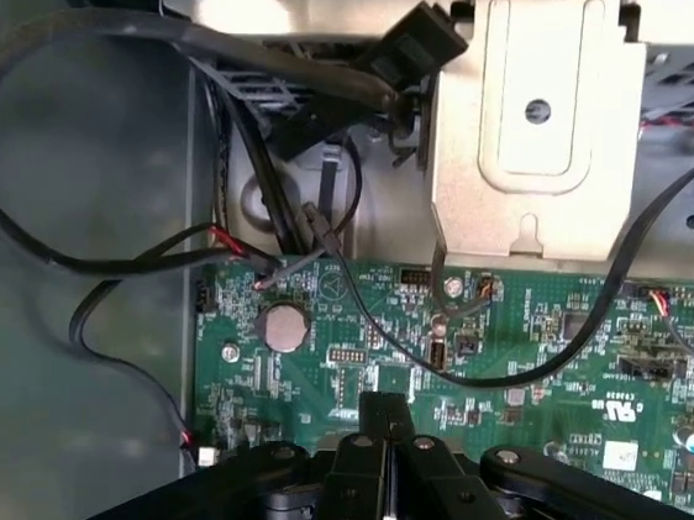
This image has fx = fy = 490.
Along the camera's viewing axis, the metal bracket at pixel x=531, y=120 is 12.1 centimetres out.
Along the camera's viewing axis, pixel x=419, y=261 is 21.9 centimetres out.
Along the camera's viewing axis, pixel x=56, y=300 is 12.8 centimetres out.
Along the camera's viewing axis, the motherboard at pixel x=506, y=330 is 20.4 centimetres out.
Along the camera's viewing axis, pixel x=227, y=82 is 17.4 centimetres out.
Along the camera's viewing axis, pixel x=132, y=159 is 16.8 centimetres out.
